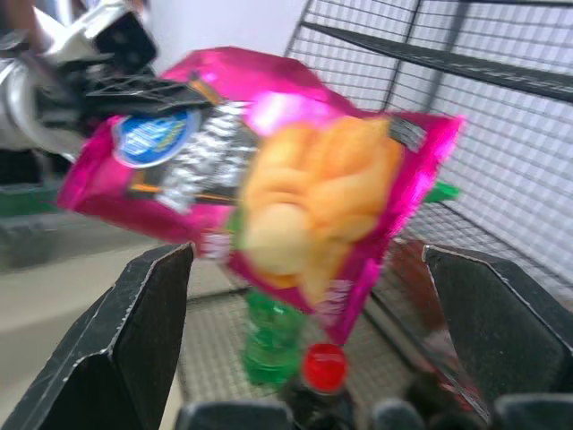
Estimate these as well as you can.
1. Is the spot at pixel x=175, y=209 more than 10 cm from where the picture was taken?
yes
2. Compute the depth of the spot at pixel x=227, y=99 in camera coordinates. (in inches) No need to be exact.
~8 in
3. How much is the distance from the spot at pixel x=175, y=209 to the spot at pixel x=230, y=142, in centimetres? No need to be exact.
~5 cm
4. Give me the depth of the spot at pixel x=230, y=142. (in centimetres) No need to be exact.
~19 cm
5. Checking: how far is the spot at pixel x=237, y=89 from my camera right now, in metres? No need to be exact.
~0.21 m
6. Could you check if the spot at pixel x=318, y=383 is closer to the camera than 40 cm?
yes
